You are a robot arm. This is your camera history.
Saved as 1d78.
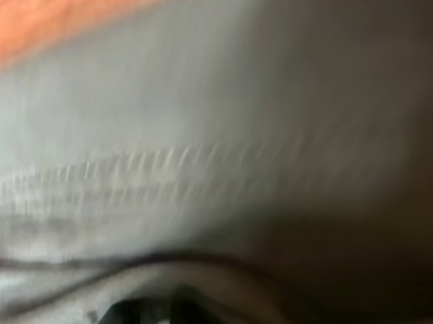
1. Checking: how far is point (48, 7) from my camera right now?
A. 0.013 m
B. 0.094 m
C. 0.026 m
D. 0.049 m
B
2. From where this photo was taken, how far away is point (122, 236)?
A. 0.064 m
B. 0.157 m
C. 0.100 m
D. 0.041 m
C
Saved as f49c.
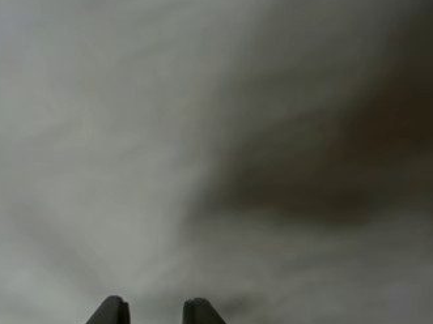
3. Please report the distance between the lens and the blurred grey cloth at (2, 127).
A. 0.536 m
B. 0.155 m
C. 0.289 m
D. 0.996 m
B
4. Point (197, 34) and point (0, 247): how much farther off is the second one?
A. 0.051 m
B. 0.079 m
A
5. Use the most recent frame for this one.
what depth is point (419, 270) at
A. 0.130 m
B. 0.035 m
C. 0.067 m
A
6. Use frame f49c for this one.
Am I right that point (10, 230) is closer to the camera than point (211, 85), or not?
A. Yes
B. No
B
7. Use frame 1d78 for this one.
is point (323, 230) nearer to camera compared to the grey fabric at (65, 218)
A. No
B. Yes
B
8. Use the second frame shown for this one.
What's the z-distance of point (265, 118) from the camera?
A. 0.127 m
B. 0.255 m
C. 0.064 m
A
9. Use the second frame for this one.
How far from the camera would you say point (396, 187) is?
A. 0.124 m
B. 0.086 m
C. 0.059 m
A
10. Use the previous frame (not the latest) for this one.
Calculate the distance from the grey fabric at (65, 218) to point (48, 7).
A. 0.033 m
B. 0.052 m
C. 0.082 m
B
